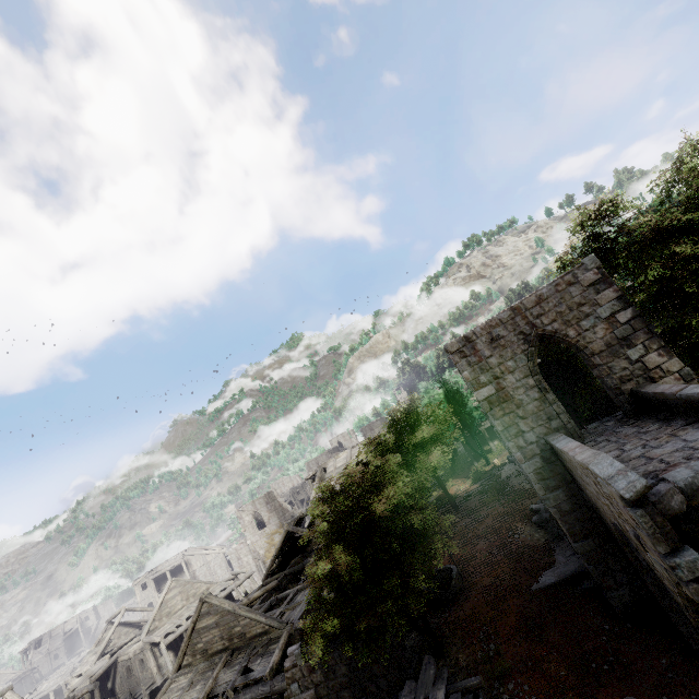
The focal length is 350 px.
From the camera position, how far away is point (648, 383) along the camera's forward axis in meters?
11.2

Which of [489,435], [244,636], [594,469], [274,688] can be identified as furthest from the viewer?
[489,435]

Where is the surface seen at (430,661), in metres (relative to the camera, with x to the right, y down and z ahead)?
(2.54, 9.75, 10.93)

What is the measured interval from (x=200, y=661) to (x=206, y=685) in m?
2.98

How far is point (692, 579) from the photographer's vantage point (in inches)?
245

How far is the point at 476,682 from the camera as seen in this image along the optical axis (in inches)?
384

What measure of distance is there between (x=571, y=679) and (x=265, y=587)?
71.0ft

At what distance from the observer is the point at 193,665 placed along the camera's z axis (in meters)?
20.0

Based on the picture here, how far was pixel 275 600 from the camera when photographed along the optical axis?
910 inches

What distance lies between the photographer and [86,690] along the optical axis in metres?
26.4

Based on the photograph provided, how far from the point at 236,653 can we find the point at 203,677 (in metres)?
1.99

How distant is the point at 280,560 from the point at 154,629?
608 inches

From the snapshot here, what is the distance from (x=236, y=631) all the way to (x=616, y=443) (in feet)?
68.2

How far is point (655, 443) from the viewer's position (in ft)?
29.0

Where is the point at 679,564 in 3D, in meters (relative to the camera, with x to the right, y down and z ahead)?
(5.88, 3.82, 6.22)

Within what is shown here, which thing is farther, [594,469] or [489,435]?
[489,435]

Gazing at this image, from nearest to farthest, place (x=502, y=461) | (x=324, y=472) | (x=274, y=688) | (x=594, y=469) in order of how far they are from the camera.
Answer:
1. (x=594, y=469)
2. (x=274, y=688)
3. (x=502, y=461)
4. (x=324, y=472)

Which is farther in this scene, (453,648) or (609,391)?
(453,648)

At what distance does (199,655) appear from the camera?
65.2 feet

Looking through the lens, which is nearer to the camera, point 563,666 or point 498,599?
point 563,666

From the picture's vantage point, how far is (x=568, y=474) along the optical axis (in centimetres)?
1200

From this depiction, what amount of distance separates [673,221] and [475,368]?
7198 mm

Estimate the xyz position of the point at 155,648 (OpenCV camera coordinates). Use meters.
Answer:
(-17.37, 26.76, 31.31)
